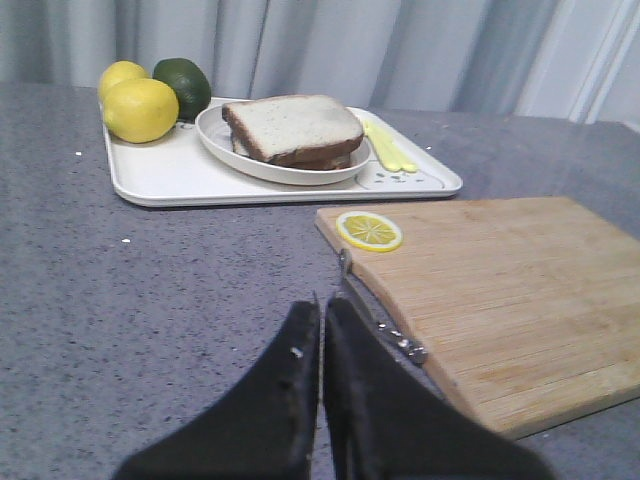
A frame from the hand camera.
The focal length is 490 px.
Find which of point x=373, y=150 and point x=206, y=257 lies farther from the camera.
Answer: I think point x=373, y=150.
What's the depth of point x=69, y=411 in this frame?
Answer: About 9.8 inches from the camera.
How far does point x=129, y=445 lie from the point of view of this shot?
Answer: 9.4 inches or so.
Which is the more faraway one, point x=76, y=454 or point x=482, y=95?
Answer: I think point x=482, y=95.
